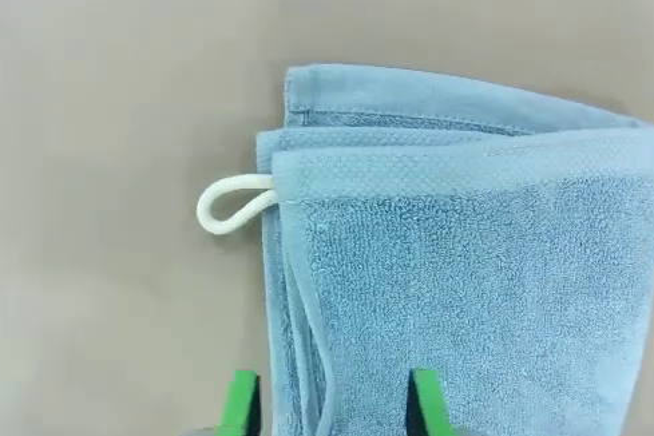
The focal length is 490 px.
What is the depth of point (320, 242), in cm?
17.8
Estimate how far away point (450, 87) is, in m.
0.177
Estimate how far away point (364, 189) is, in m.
0.170
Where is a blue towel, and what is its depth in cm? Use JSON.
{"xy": [464, 229], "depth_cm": 17.7}
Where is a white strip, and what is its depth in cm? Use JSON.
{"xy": [242, 182], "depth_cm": 18.1}
